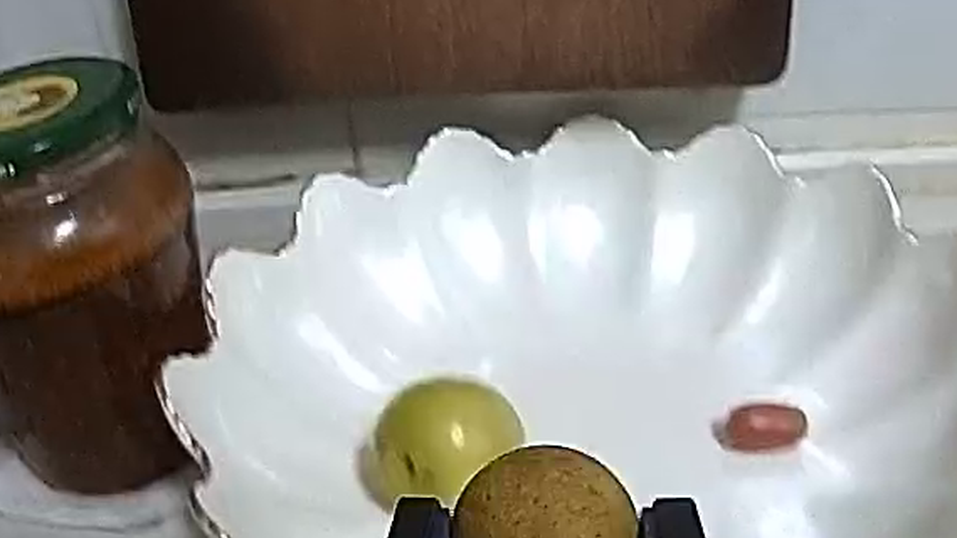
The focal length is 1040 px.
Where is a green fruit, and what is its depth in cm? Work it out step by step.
Position in the image: (438, 431)
Edges: (377, 489), (492, 389)
Size in pixels = √((492 − 377)² + (489 − 389)²) = 152 px
Actual size ≈ 5.0 cm
Depth = focal length × actual size / size in pixels = 1040 × 5.0 / 152 = 34.2 cm
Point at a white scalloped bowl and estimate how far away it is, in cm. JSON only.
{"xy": [624, 286], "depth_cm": 44.0}
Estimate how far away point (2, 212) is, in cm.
29.7
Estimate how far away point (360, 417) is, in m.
0.376
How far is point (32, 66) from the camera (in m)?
0.340
